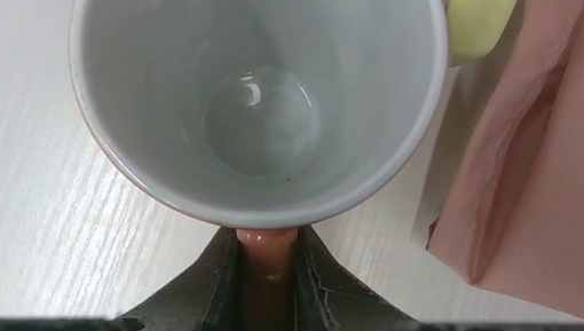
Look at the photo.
far object the spot at <163, 180> vs the spot at <318, 182>: the spot at <318, 182>
distance camera to the spot at <397, 13>: 4.6 inches
the spot at <336, 31> depth: 5.5 inches
range to the spot at <214, 210>: 3.9 inches
distance camera to the spot at <386, 54>: 4.9 inches
direct distance the spot at <163, 180>–the spot at <214, 210>: 0.5 inches
the spot at <372, 227> z distance from camera: 8.1 inches
the spot at <318, 182> / the spot at <336, 31> distance: 1.7 inches
